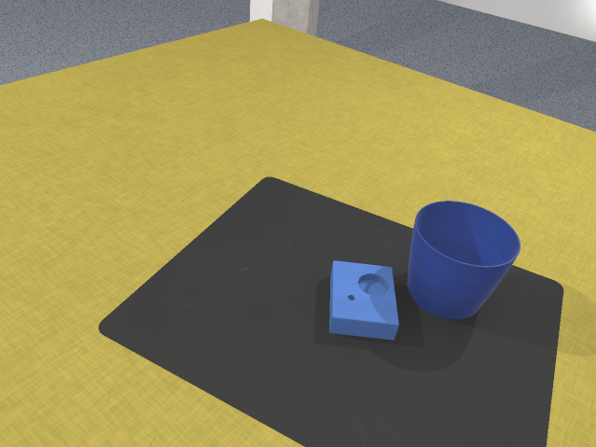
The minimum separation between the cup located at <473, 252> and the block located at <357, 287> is 1.6 cm.
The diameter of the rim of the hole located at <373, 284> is 2.9 cm.
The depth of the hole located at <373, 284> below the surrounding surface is 0.9 cm.
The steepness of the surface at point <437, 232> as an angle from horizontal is 82 deg.
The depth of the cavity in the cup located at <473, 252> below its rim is 7.1 cm.
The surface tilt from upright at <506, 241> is 5 deg.
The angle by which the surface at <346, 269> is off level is 0 deg.
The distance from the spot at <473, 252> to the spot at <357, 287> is 13.3 cm.
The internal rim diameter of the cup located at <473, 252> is 9.1 cm.
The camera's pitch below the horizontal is 38 deg.
